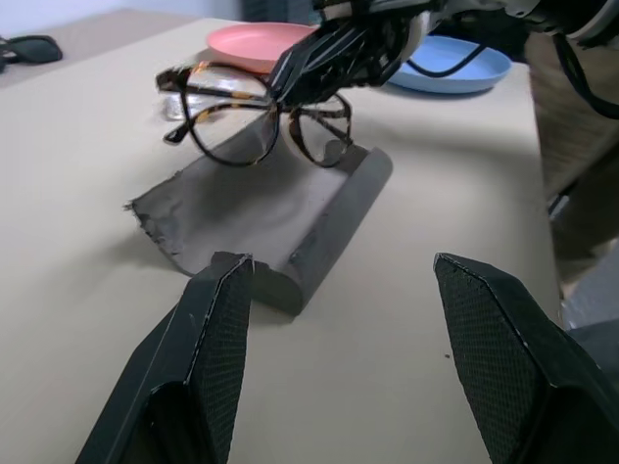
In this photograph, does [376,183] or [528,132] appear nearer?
[376,183]

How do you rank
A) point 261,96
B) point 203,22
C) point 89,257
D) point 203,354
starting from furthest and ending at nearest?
point 203,22 > point 89,257 > point 261,96 > point 203,354

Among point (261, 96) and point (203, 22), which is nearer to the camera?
point (261, 96)

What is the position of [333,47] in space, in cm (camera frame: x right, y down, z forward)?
(1.2, -9.5, 19.9)

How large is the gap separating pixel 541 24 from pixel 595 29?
0.115 ft

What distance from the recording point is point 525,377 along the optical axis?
6.1 cm

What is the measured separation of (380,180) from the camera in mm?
289

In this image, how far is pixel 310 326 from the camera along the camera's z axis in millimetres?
199

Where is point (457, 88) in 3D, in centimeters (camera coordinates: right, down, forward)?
(17.5, -17.0, 45.5)

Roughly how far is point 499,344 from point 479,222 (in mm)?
225

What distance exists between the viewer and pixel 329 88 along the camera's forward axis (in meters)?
0.21

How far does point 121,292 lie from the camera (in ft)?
0.69

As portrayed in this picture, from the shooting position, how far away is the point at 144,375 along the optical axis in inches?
2.38

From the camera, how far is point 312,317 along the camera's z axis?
0.669 ft

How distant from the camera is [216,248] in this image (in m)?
0.24

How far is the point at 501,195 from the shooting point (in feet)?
1.00

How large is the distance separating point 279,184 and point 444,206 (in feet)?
0.41

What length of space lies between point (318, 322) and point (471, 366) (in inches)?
4.89

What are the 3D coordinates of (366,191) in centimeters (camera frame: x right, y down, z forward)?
(4.0, -2.8, 26.8)

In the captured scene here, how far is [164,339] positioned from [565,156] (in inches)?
38.23

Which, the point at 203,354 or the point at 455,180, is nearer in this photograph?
the point at 203,354

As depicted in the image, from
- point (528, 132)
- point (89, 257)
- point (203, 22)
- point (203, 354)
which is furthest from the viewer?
point (203, 22)

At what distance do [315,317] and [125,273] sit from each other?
0.11m
